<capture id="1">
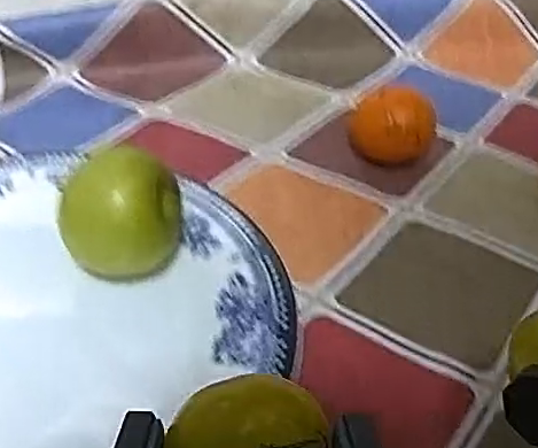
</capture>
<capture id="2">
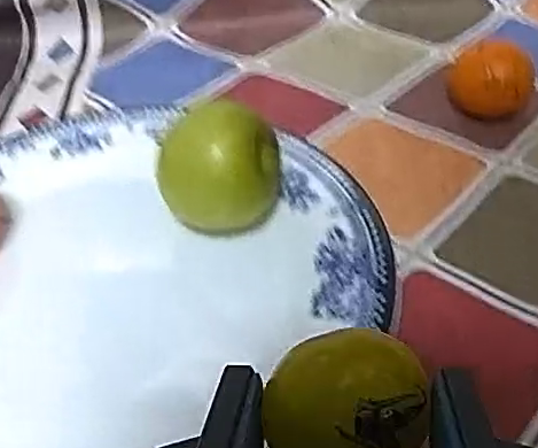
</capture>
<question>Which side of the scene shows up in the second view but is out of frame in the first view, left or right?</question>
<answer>left</answer>
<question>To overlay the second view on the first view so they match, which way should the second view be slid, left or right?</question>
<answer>left</answer>
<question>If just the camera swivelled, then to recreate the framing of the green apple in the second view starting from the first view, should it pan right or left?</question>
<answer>left</answer>
